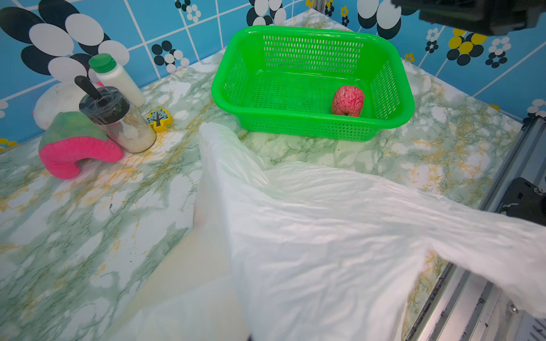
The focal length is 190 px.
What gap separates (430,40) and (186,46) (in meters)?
0.699

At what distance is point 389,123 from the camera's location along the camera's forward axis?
32.0cm

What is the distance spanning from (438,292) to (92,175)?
2.092 ft

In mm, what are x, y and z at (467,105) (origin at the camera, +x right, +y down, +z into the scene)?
(467, -128, 482)

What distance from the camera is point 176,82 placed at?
19.99 inches

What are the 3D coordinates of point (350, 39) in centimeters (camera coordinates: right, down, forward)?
(16.2, -26.8, 45.6)

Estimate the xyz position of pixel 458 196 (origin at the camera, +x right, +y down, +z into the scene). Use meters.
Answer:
(0.335, 0.066, 0.364)

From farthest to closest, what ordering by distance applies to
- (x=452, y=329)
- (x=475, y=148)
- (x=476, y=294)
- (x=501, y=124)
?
1. (x=501, y=124)
2. (x=475, y=148)
3. (x=476, y=294)
4. (x=452, y=329)

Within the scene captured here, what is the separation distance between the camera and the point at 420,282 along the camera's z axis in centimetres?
29.6

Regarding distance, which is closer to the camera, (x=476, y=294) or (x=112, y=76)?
(x=476, y=294)

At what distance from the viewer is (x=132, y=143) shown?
37.6 centimetres

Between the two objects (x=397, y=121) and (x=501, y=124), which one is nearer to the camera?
(x=397, y=121)

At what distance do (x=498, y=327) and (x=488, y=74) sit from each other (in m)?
0.538

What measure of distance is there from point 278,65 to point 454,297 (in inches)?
22.11

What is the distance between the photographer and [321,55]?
1.607 ft

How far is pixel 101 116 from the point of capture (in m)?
0.312

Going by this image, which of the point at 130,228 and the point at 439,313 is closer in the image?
the point at 439,313

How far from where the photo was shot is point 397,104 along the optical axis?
375 mm

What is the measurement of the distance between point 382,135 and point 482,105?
29.3 cm

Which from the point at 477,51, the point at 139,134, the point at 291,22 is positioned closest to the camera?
the point at 139,134

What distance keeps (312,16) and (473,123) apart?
1.924ft

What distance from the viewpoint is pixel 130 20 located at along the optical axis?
0.433 meters

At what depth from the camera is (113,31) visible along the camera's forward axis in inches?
16.73
